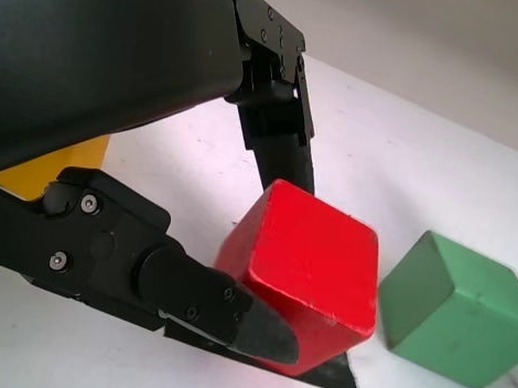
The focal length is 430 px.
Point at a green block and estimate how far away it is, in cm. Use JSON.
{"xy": [462, 318], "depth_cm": 19.8}
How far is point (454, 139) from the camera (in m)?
0.582
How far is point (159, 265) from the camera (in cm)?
9.1
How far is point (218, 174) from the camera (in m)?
0.280
